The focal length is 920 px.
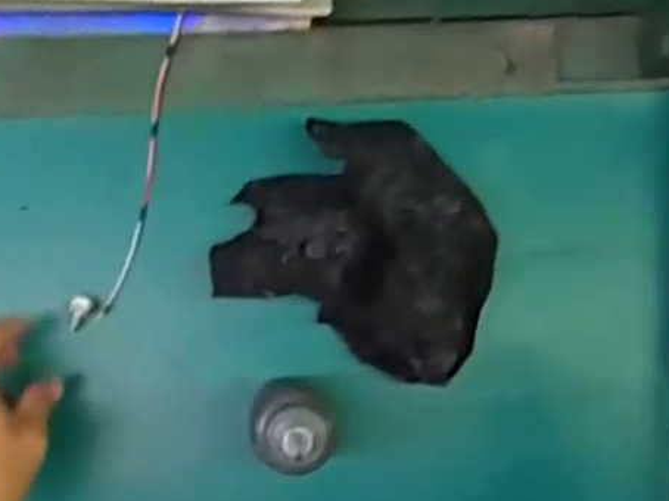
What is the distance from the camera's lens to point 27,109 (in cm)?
60.1

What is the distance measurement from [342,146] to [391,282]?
85 millimetres

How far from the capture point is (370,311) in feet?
1.761

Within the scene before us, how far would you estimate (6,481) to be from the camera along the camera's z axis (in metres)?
0.433

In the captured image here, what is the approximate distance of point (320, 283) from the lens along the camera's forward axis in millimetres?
516

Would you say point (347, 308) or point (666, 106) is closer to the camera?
point (347, 308)

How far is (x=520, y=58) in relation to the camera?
590mm

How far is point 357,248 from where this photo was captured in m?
0.525

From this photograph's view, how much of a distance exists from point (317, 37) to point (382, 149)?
0.263ft

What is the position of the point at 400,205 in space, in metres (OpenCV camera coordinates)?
(0.039, -0.027, 0.540)

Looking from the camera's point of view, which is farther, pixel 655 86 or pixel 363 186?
pixel 655 86

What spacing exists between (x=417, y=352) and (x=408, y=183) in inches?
3.91

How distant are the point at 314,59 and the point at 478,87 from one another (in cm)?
10.7

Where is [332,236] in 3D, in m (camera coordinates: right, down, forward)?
(-0.001, -0.008, 0.522)

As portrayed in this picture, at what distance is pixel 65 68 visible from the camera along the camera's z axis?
59.9 centimetres

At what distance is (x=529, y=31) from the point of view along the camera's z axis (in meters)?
0.588

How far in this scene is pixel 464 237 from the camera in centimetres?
54.4

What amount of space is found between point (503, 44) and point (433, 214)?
132 millimetres

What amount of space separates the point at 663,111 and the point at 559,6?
0.320ft

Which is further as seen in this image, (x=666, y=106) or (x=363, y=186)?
(x=666, y=106)

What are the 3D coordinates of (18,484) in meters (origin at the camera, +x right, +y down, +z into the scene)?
(-0.149, 0.110, 0.437)
